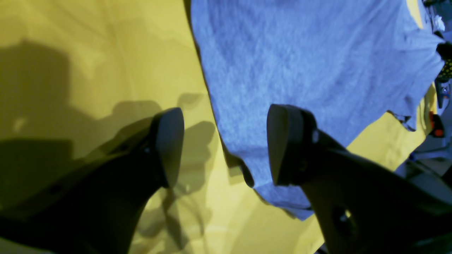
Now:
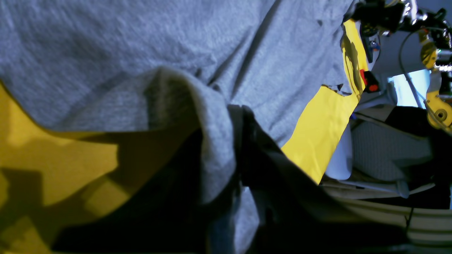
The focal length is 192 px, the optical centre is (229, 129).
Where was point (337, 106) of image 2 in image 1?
[399, 138]
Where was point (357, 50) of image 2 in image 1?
[431, 90]
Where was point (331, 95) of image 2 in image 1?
[395, 124]
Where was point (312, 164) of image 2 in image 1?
hidden
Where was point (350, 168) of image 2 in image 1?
hidden
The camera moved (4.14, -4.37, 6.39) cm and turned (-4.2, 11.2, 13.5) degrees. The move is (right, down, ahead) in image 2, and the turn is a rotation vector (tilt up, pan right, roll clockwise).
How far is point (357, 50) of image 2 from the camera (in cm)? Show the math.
In image 1: (431, 90)
Lens distortion: small
Corrected for the turn = (431, 90) rotated by (4.2, -11.2, -13.5) degrees = (355, 46)
Parallax in y = 46 - 50 = -4 px, too small to triangulate
Depth: about 59.4 cm
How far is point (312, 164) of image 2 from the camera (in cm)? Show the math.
In image 1: hidden, so can't triangulate
Depth: about 30.9 cm
